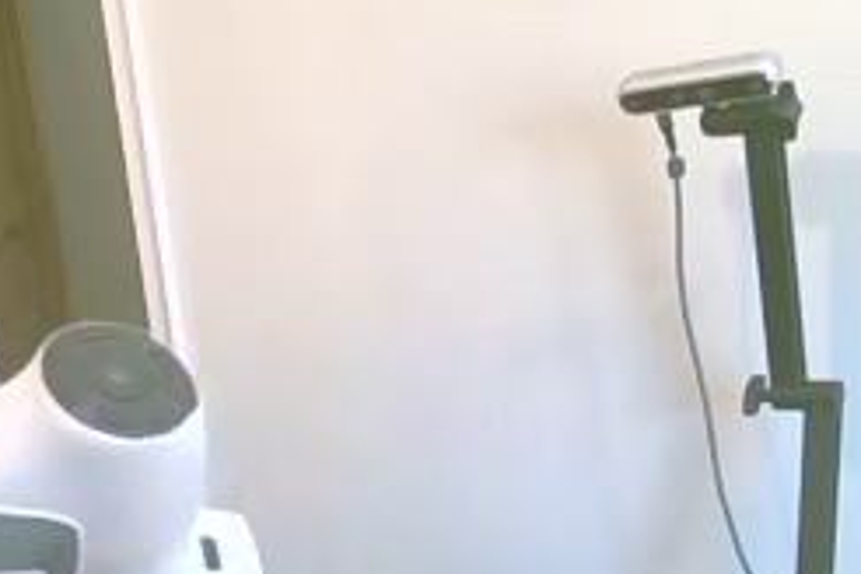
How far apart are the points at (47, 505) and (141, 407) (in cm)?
6.0
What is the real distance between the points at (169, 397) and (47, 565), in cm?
9.1
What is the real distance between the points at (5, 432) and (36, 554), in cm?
5.5
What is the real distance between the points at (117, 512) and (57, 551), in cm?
3.1
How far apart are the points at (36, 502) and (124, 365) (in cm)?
7.1
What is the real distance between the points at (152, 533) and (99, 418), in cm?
7.3
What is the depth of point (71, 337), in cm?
60.6
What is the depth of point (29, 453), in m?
0.587
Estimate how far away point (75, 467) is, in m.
0.590
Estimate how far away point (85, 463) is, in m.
0.589
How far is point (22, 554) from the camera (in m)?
0.596
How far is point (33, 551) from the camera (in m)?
0.598
